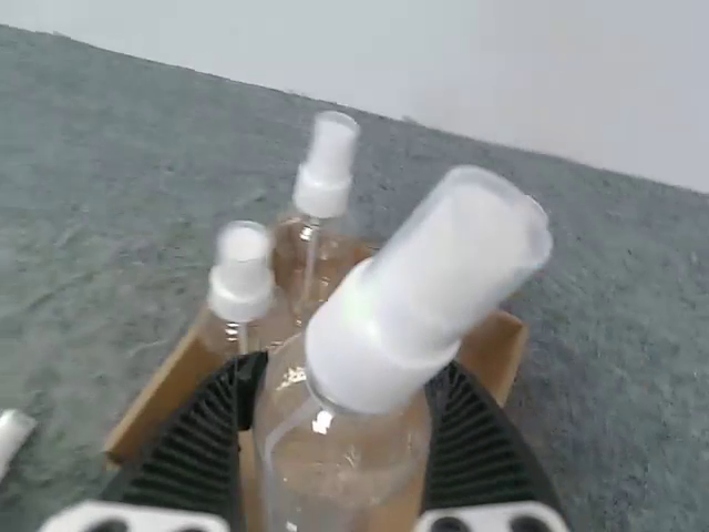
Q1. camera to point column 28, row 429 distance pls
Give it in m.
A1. Roughly 0.311 metres from the viewpoint.

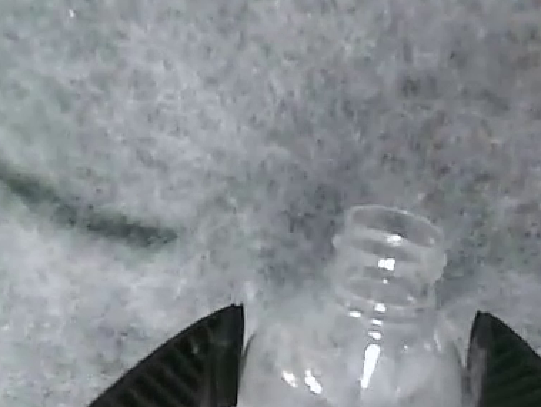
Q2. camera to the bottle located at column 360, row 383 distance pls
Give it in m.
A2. Roughly 0.129 metres from the viewpoint.

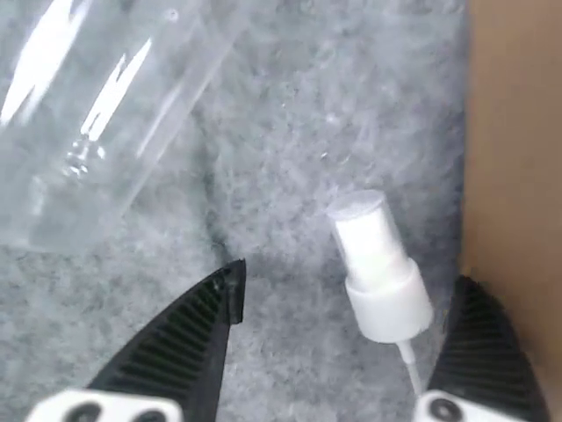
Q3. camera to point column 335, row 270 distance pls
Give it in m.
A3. Roughly 0.144 metres from the viewpoint.

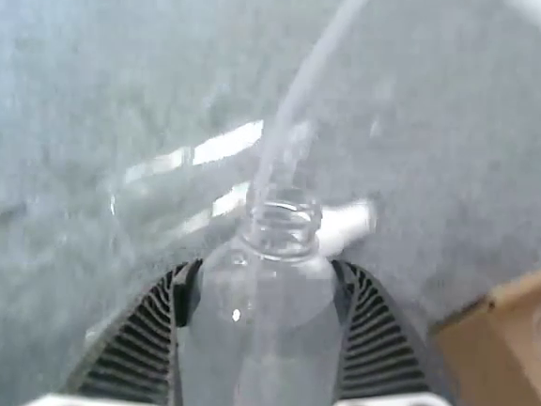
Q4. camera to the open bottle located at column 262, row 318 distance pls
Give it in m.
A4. Roughly 0.126 metres from the viewpoint.

